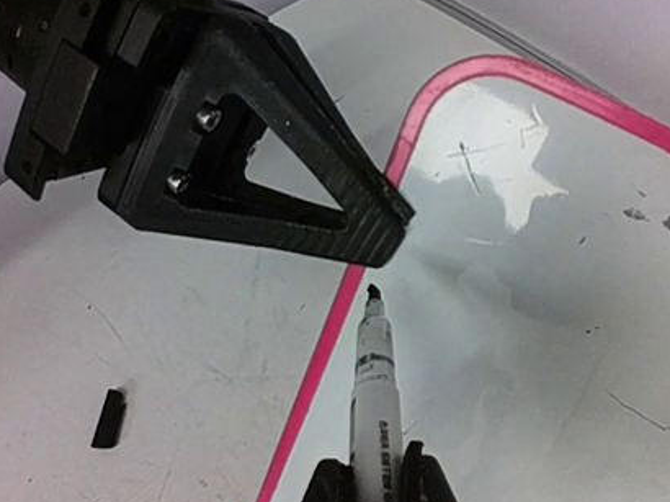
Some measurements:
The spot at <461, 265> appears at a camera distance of 6 in.
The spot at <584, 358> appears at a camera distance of 6 in.
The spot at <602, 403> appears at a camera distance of 6 in.
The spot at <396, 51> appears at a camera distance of 22 in.
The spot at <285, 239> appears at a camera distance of 6 in.
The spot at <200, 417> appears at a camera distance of 14 in.
